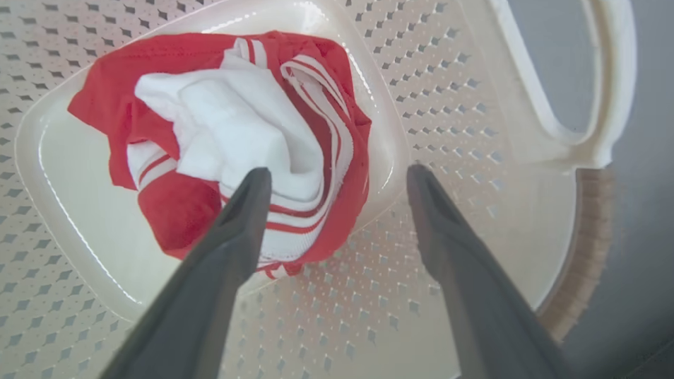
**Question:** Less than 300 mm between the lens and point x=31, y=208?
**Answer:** yes

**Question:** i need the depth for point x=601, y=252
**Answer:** 133 mm

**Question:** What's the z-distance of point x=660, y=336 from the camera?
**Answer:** 357 mm

